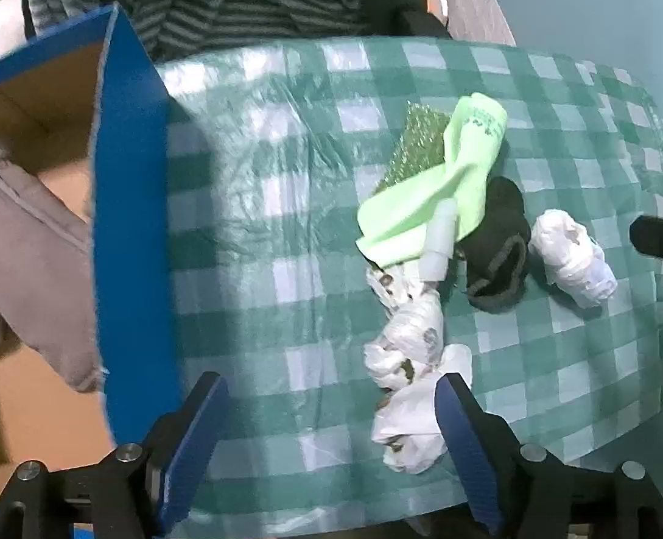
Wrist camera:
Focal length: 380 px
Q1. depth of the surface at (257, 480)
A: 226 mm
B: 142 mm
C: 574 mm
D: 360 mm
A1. A

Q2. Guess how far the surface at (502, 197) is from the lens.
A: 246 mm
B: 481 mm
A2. A

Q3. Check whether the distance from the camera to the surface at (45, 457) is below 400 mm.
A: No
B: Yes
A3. B

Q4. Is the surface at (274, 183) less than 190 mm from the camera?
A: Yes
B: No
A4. B

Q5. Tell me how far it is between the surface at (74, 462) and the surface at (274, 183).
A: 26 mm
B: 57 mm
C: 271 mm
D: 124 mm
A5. C

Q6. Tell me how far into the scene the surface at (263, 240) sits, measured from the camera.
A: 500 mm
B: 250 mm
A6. B

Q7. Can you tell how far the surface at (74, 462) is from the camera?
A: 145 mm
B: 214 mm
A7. B

